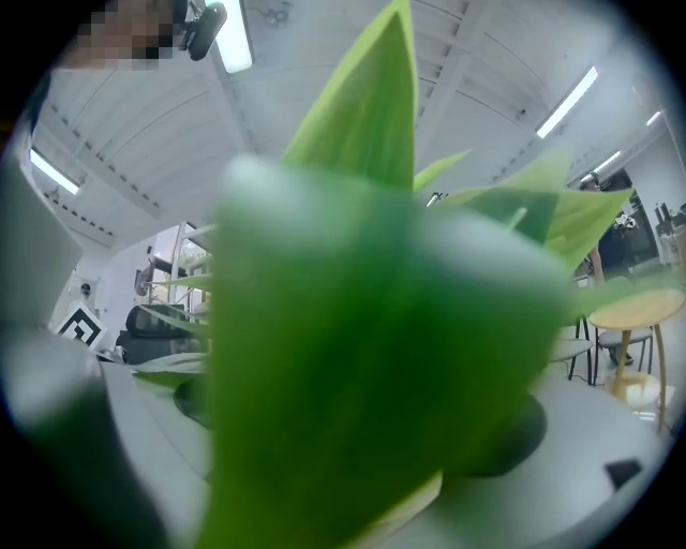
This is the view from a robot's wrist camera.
**Question:** what depth is the surface at (418, 156) at
In meters, please. Format: JSON
**Answer:** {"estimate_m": 1.66}

**Question:** how far is the surface at (195, 264) from the surface at (418, 156) in real life
In meters, please. Format: JSON
**Answer:** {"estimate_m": 2.72}

**Question:** Camera distance of the surface at (269, 135) in meters? Format: JSON
**Answer:** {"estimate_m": 1.35}

**Question:** How far is the surface at (195, 264) from where the picture was taken in meters? Format: JSON
**Answer:** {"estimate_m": 1.16}

